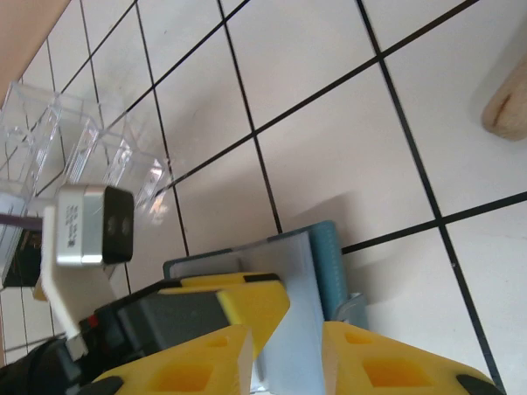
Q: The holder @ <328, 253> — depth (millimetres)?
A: approximately 188 mm
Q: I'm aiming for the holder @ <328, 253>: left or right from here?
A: right
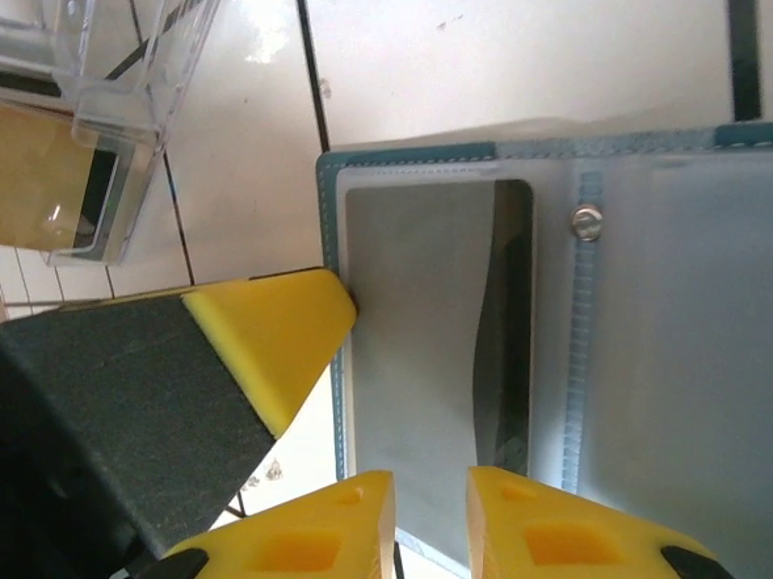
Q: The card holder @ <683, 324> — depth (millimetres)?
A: approximately 91 mm
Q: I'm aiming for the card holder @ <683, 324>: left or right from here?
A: right
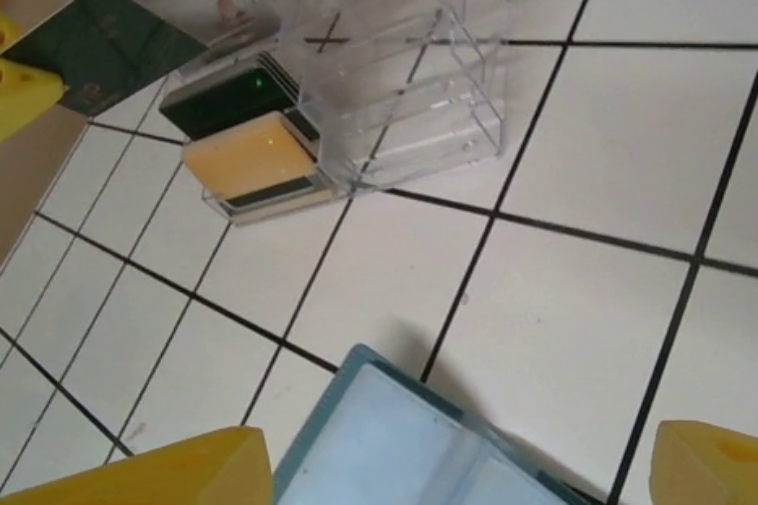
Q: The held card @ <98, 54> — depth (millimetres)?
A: approximately 284 mm
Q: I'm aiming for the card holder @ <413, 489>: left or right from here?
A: left
